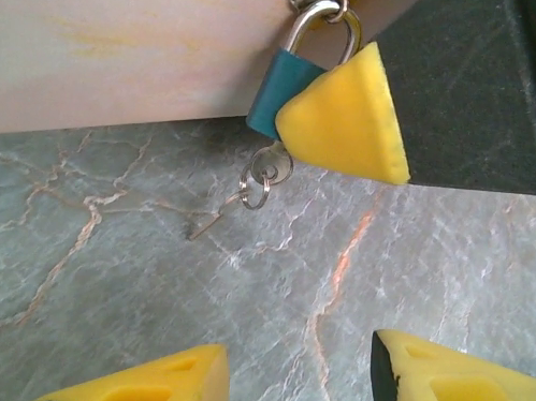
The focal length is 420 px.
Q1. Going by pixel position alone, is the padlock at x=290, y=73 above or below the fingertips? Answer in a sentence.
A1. In the image, the padlock at x=290, y=73 is above the fingertips.

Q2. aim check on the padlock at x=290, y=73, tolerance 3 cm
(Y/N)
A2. N

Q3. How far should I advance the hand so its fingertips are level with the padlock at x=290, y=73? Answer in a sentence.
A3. Along where the gripper points, the separation between its tips and the padlock at x=290, y=73 is 56 mm.

